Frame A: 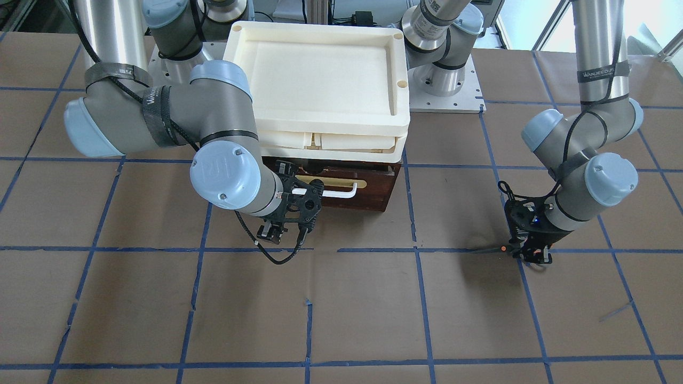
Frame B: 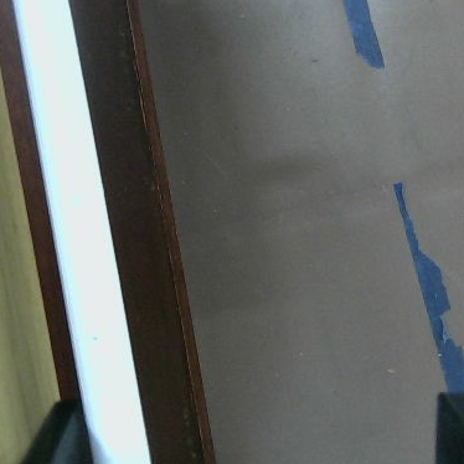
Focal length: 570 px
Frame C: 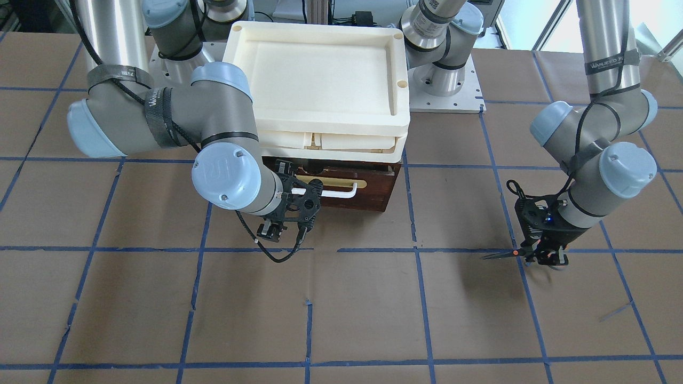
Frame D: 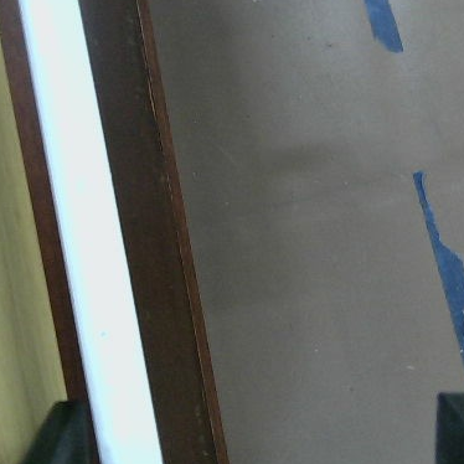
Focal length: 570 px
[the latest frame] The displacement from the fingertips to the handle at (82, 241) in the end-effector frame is four centimetres to the left, five centimetres up and four centimetres back.
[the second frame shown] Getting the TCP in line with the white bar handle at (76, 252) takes four centimetres to the left and five centimetres up.
